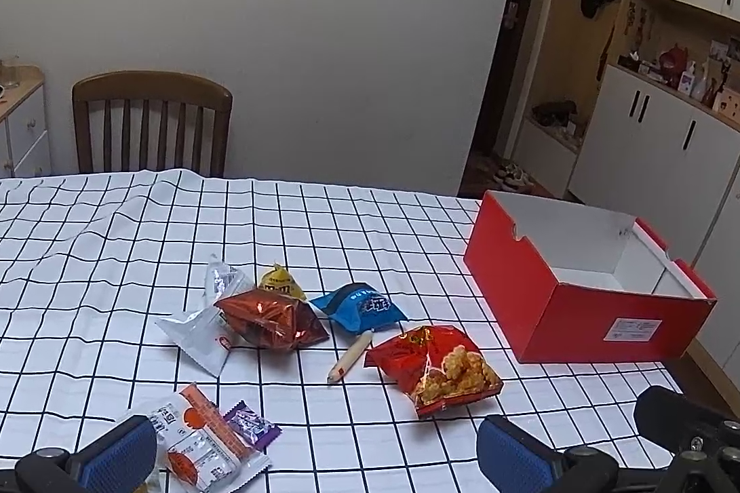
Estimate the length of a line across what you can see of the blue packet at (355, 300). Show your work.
True size: about 4.9 cm
Endpoints: (350, 284), (366, 330)
Size in the image = sqrt((366 - 350)^2 + (330 - 284)^2) = 49 px
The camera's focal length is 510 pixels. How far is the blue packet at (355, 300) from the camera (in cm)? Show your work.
Distance = focal length * true size / size in the image = 510 * 4.9 / 49 = 51.0 cm
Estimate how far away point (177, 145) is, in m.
1.276
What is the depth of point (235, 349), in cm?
47.7
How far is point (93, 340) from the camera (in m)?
0.453
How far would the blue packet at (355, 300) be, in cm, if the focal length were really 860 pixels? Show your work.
Distance = focal length * true size / size in the image = 860 * 4.9 / 49 = 86.0 cm
